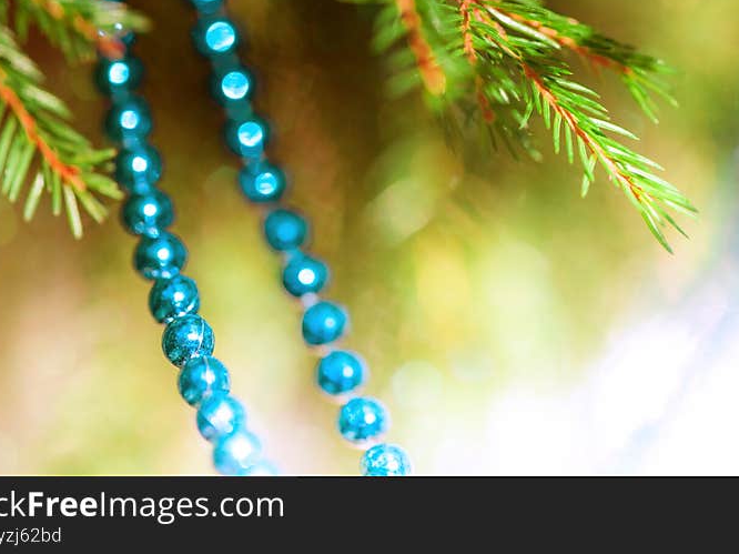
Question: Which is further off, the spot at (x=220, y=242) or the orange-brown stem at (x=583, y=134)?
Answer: the spot at (x=220, y=242)

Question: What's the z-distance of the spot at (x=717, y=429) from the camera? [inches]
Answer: 11.3in

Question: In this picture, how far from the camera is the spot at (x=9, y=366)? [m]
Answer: 0.286m

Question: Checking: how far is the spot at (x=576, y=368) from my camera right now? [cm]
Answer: 28.9cm

